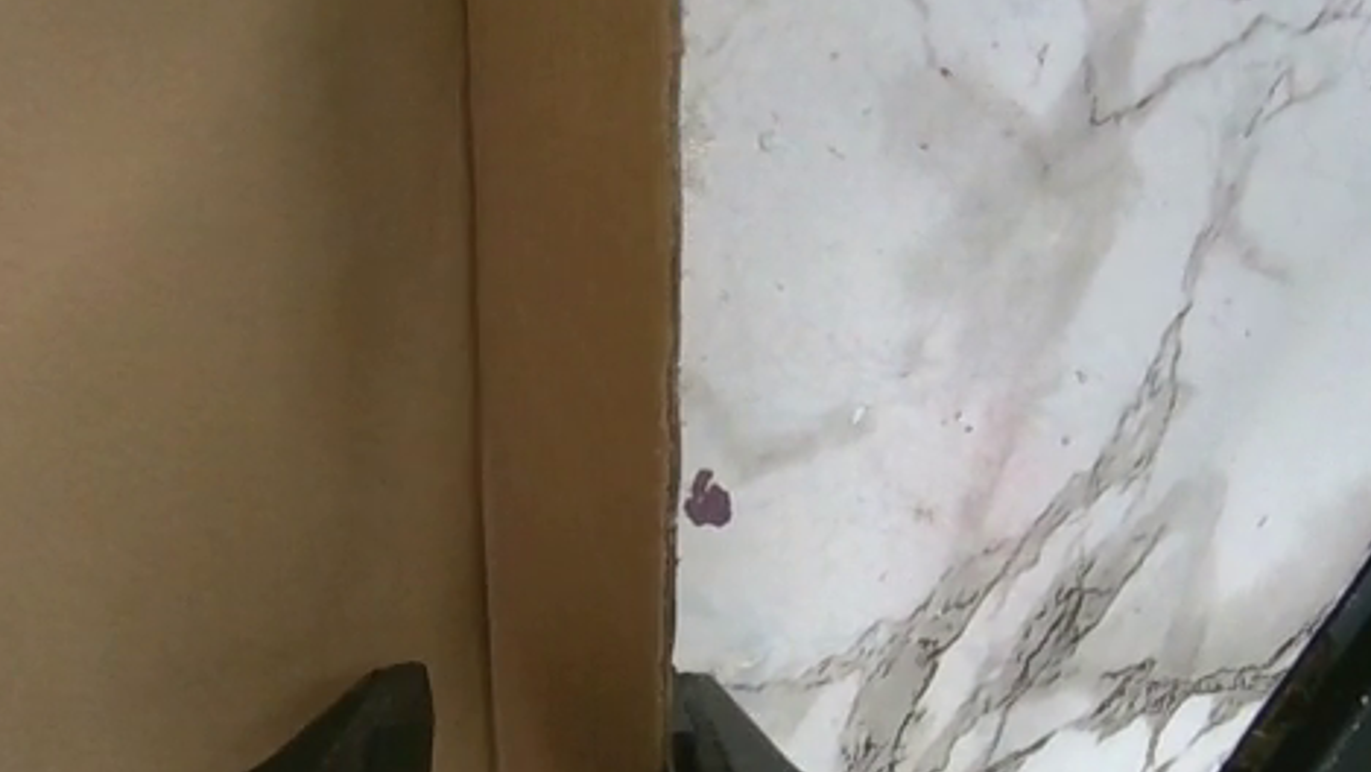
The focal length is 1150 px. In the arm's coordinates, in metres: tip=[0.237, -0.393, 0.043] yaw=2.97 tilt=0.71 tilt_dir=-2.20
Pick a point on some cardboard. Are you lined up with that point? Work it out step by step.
Cardboard: pixel (165, 223)
Where the gripper would land, going straight down: (542, 697)
Gap right in the picture ≈ -0.041 m
Gap up in the picture ≈ 0.060 m
Picture right, in the arm's axes = (cos(yaw), sin(yaw)) = (cos(2.97), sin(2.97)) = (-0.985, 0.171)
Picture up, in the arm's axes = (-sin(yaw), cos(yaw)) = (-0.171, -0.985)
Move = gap right × picture right + gap up × picture up = -0.041 × (-0.985, 0.171) + 0.060 × (-0.171, -0.985) = (0.030, -0.066) m
Goal = tip + move = (0.237, -0.393) + (0.030, -0.066) = (0.267, -0.459) m
Length of the move = √(0.030² + (-0.066)²) = 0.072 m
Lined up (within 0.02 m)? 0.072 ≥ 0.02, so no
